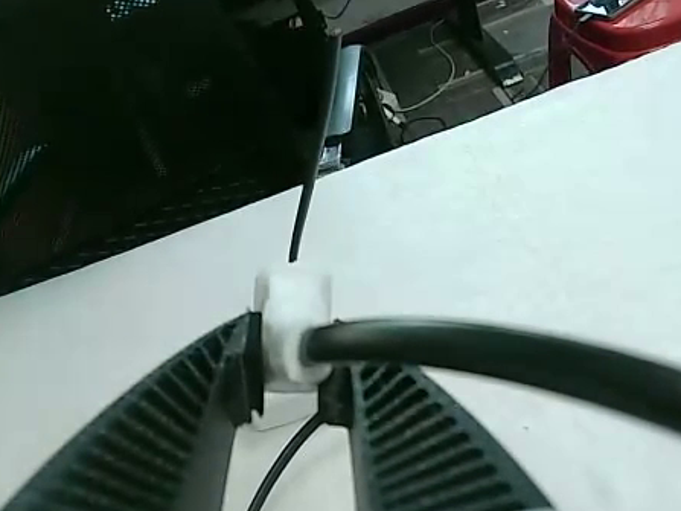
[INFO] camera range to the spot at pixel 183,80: 69.9 centimetres.
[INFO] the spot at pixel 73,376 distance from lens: 41.2 centimetres.
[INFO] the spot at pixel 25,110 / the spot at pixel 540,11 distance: 175.2 centimetres.
